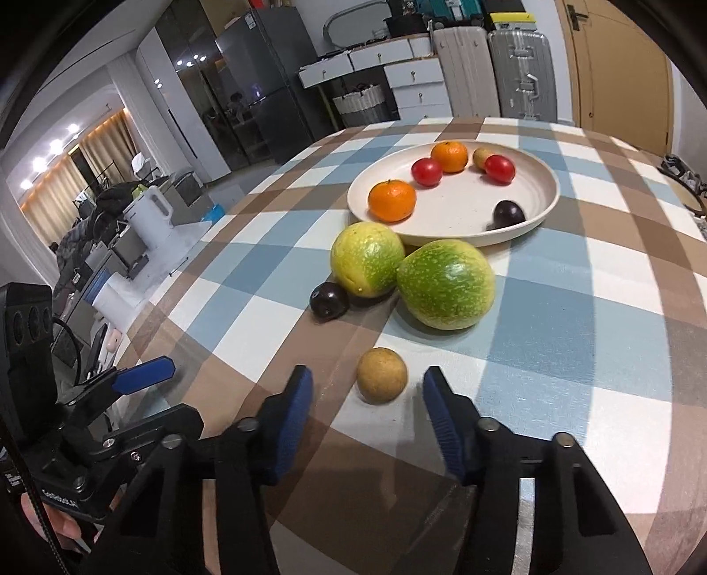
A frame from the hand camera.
does the camera sit more than 5000 millimeters from point 210,160
Yes or no?
No
Need depth of point 153,266 from the camera. Report lengths in millimetres.
Roughly 709 millimeters
Is the separation between point 279,500 and the camera under 200 millimeters? Yes or no?
Yes
How far away does point 488,136 sit from the point where this was shot, in millimetres?
Roughly 332 millimeters
